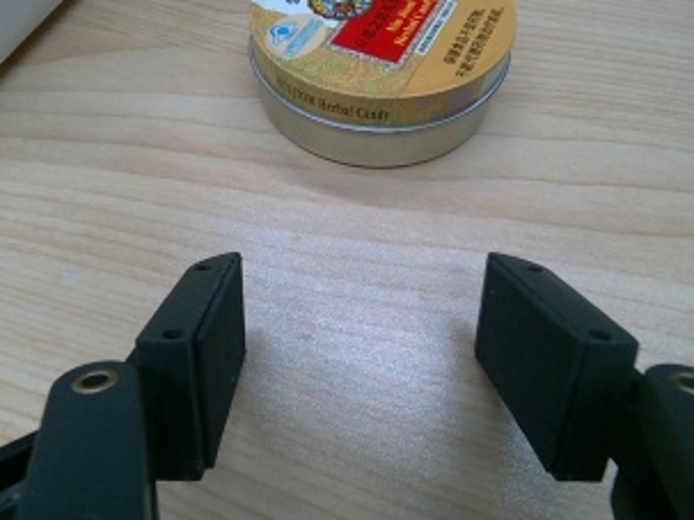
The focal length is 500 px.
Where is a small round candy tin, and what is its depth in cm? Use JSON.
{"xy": [381, 79], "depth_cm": 11.7}
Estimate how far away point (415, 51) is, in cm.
12.1
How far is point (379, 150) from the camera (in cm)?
12.7
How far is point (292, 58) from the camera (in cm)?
12.1
